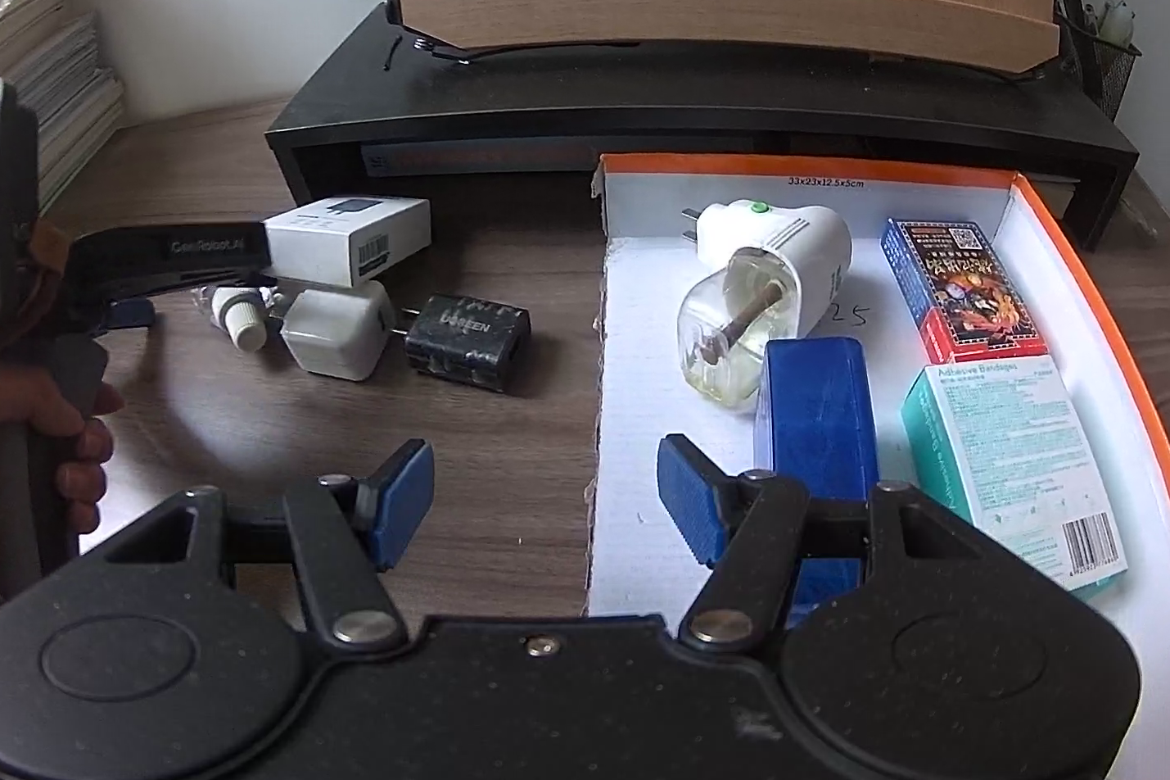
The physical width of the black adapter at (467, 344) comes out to 5 centimeters.
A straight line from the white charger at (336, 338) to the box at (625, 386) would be 12 centimeters long.
